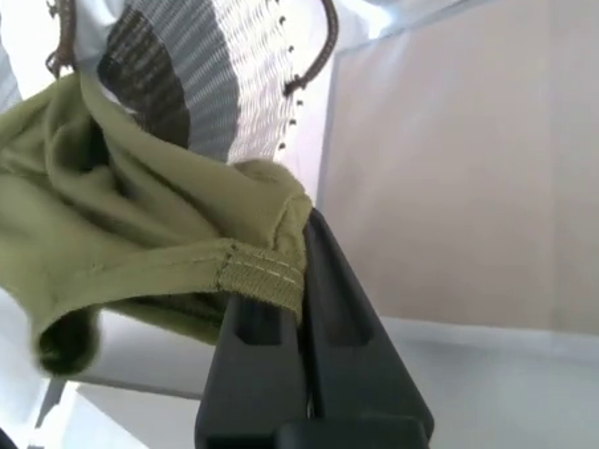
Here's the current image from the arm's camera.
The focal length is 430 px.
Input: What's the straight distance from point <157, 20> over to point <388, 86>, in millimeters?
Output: Around 652 mm, point to point.
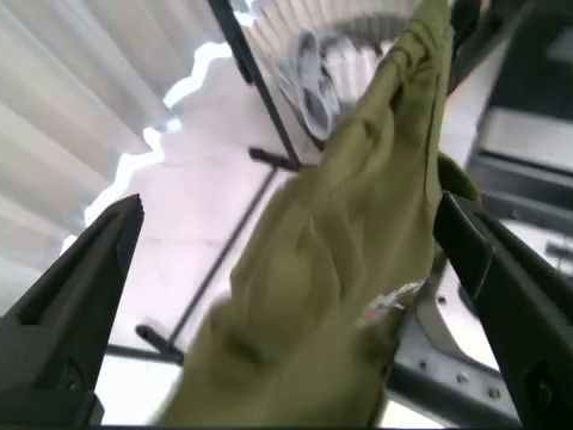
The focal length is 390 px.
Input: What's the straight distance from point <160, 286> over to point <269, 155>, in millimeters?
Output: Around 577 mm, point to point.
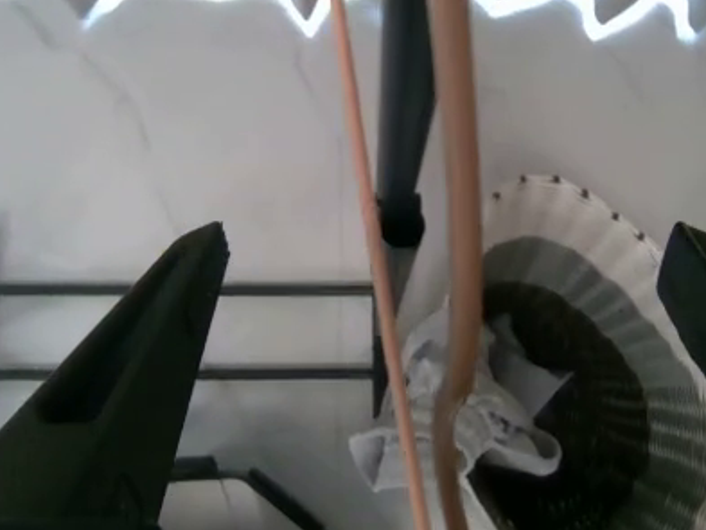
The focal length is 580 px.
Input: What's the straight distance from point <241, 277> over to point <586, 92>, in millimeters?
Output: Around 739 mm, point to point.
